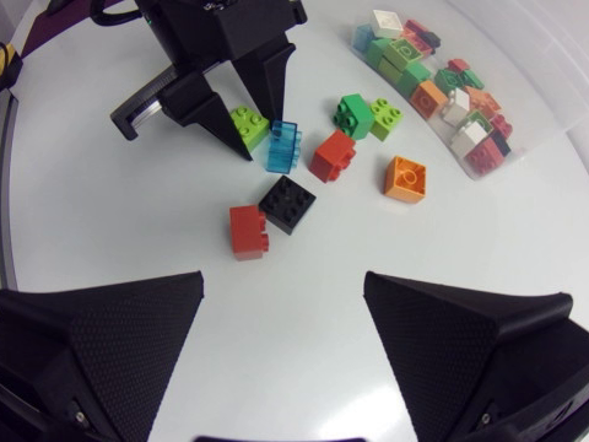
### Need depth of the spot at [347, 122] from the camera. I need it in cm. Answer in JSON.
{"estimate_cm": 23.3}

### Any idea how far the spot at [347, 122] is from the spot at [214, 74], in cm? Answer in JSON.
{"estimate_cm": 15.4}

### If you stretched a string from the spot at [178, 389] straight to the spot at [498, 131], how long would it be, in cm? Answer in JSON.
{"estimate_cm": 34.2}

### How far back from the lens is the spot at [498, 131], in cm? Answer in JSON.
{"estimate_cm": 19.5}

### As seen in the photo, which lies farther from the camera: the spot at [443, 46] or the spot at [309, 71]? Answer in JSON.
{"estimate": "spot at [309, 71]"}

